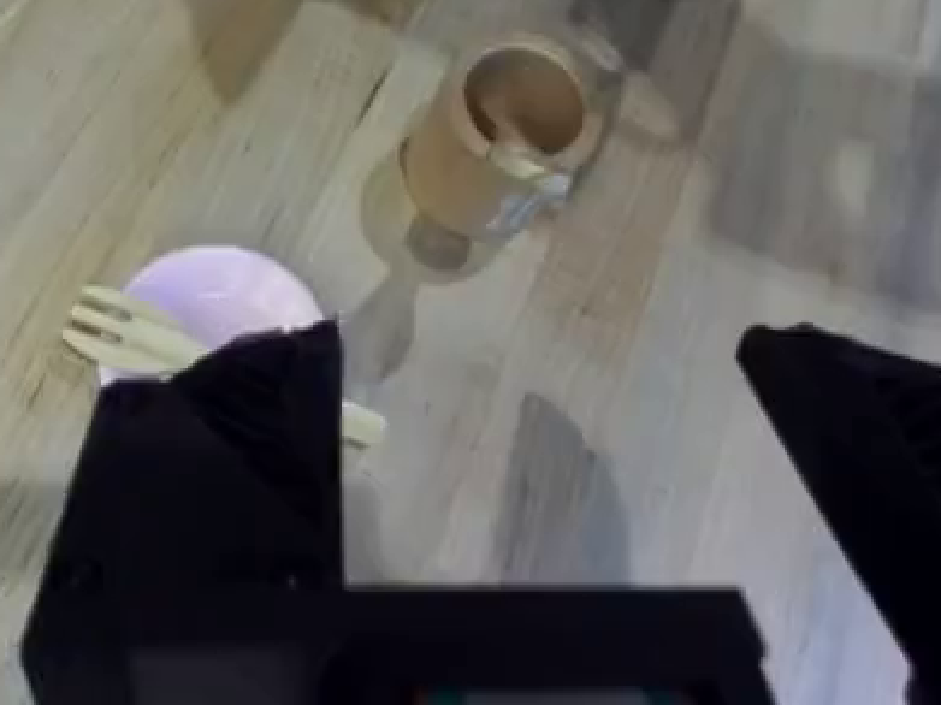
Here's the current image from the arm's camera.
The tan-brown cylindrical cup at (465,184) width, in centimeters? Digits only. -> 5.6
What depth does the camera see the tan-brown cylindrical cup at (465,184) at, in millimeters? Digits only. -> 317
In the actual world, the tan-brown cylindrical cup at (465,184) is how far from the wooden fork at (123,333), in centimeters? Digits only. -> 13.1
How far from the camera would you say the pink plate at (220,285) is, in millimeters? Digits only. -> 317
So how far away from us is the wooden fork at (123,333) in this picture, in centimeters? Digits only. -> 29.1
